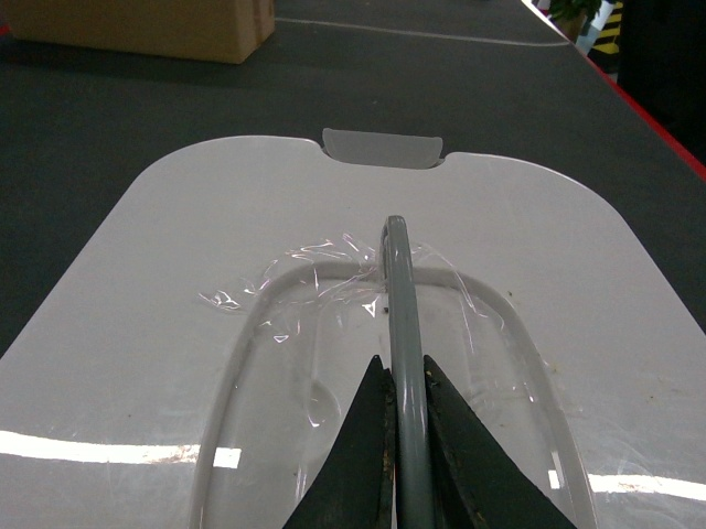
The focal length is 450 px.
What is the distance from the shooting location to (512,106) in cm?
87.1

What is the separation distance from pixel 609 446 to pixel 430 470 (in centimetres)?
8.3

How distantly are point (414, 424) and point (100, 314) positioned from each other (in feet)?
0.360

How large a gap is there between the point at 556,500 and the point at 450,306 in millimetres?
72

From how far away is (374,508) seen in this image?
61 millimetres

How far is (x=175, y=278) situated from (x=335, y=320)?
6.0cm

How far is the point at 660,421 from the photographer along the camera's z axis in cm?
13.8

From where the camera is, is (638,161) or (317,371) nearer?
(317,371)

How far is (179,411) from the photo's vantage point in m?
0.124

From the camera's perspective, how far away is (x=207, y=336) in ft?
0.481

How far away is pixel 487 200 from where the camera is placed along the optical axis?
191mm

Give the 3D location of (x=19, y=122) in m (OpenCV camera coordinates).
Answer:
(-0.490, -0.221, 0.636)

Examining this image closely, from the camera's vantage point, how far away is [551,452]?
124mm

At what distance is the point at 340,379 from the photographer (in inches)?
5.01

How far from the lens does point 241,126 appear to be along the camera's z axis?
0.689 m

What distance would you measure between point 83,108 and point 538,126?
2.512 feet

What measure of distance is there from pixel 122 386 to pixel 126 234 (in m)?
0.060

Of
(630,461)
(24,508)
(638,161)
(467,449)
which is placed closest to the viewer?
(467,449)

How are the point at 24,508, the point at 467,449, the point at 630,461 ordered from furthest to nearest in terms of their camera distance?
the point at 630,461 → the point at 24,508 → the point at 467,449

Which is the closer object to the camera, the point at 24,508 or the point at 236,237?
the point at 24,508

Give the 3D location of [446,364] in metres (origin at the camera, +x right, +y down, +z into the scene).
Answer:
(0.025, 0.026, 0.133)

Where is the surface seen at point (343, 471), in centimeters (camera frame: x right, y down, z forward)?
(-0.3, 3.0, 6.8)
